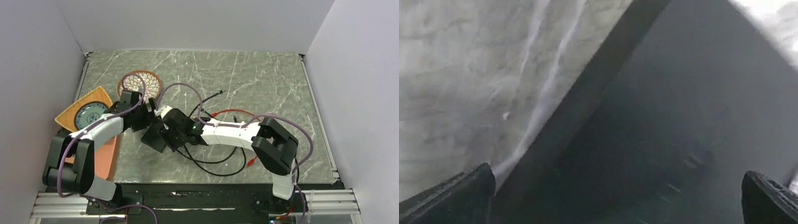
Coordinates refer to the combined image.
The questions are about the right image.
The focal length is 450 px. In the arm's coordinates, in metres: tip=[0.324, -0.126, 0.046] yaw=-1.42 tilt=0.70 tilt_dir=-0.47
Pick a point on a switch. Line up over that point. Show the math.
Switch: pixel (647, 179)
Where the gripper would land: (601, 164)
Offset right in the picture ≈ 0.018 m
Offset up in the picture ≈ -0.010 m
Picture right, in the arm's axes = (cos(yaw), sin(yaw)) = (cos(-1.42), sin(-1.42)) = (0.150, -0.989)
Picture up, in the arm's axes = (-sin(yaw), cos(yaw)) = (0.989, 0.150)
Move = offset right · picture right + offset up · picture up = 0.018 · (0.150, -0.989) + (-0.010) · (0.989, 0.150) = (-0.007, -0.019) m
Target = tip + move = (0.324, -0.126) + (-0.007, -0.019) = (0.317, -0.145) m
Length of the move = √((-0.007)² + (-0.019)²) = 0.02025 m
Already lined up (within 0.02 m)? 0.02025 ≥ 0.02, so no
